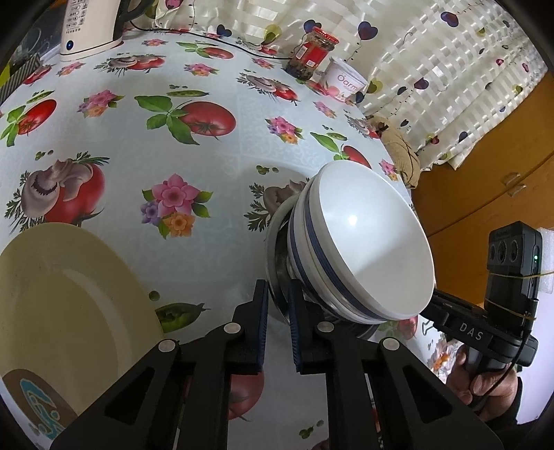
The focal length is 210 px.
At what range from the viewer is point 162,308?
0.121m

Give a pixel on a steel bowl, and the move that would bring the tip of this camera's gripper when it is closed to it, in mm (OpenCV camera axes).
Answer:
(277,266), offset (1, -13, 2)

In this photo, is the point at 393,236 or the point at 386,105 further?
the point at 386,105

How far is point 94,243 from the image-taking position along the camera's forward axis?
89 millimetres

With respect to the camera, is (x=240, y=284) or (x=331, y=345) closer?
(x=331, y=345)

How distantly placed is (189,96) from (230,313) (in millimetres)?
249

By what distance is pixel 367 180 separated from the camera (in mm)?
146

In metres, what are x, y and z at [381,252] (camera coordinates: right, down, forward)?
(0.079, 0.015, 0.145)

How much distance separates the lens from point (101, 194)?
12.5 centimetres

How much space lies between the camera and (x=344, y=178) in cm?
13.8

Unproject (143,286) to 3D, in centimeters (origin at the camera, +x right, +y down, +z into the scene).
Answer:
(-8.9, 3.7, 12.0)

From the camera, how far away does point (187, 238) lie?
149 millimetres

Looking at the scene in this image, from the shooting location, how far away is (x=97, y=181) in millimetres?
126

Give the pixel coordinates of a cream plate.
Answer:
(65, 297)

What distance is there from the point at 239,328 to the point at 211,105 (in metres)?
0.249

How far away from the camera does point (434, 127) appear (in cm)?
65.1

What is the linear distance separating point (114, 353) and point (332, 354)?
0.417 ft

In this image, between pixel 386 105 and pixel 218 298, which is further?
pixel 386 105

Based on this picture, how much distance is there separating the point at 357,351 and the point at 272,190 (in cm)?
16.9
